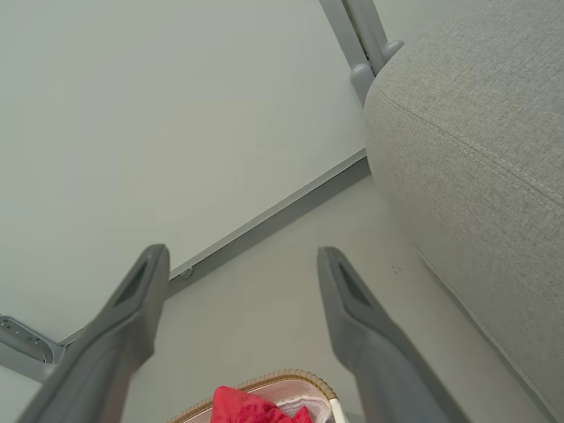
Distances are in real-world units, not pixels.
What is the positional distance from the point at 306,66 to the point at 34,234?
2.211 feet

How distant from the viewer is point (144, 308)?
8.3cm

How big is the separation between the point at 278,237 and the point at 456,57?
0.60 meters

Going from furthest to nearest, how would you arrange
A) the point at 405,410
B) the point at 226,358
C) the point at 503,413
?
the point at 226,358
the point at 503,413
the point at 405,410

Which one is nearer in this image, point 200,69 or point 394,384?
point 394,384

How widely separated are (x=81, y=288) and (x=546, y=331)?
913mm

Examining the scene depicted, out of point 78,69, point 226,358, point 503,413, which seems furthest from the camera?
point 226,358

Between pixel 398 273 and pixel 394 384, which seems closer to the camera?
pixel 394 384

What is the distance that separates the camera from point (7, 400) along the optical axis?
69.7cm

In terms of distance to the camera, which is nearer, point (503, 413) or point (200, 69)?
point (503, 413)

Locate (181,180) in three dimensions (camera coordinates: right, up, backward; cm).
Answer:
(-21.6, 6.8, -77.9)

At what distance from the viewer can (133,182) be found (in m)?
0.75

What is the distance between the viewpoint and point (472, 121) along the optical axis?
12.57 inches

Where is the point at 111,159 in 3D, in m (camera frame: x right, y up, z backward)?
(-0.343, 0.108, -0.719)

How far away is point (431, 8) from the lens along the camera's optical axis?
2.403 ft

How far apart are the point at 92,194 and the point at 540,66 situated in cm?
74.0

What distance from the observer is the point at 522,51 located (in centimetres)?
31.8

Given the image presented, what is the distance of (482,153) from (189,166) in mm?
582

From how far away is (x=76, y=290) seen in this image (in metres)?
0.85

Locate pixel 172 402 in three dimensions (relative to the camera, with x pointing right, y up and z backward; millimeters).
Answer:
(-227, -399, -707)

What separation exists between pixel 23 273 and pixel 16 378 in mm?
252

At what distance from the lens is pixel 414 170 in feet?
1.25

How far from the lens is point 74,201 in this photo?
0.74m
